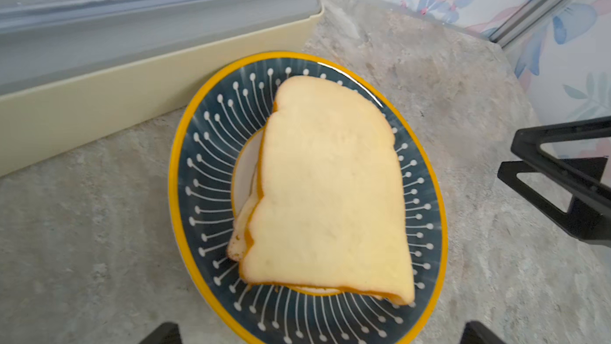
**In gripper coordinates, how is the plate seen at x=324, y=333 offset from the fingertips?
A: right 0.1 centimeters, up 7.1 centimeters, forward 4.9 centimeters
B: right 0.1 centimeters, down 7.1 centimeters, forward 4.9 centimeters**
B

